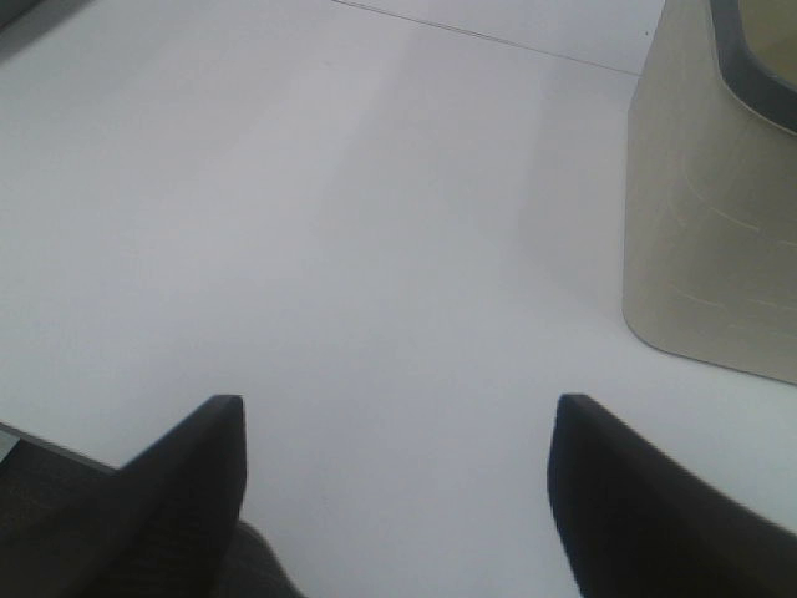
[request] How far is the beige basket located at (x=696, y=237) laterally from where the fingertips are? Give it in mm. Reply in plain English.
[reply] Roughly 173 mm to the right for the beige basket located at (x=696, y=237).
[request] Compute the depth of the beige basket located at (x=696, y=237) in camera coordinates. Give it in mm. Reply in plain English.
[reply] I'd say 356 mm.
